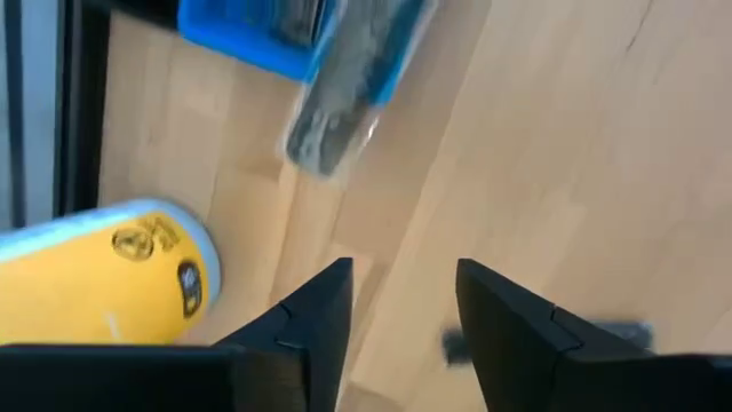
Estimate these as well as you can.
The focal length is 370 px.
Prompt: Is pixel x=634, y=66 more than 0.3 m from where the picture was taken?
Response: No

